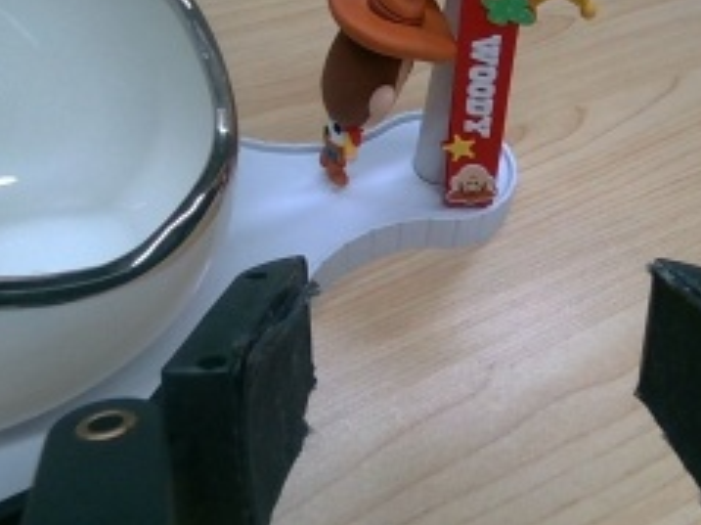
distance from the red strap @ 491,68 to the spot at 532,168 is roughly 3 in
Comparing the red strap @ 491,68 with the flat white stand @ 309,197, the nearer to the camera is the red strap.
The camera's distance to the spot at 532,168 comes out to 10 in.
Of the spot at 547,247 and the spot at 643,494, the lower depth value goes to the spot at 643,494.
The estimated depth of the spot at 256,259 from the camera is 8 in.
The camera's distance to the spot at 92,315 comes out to 5 in.
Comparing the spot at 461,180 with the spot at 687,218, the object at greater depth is the spot at 687,218.
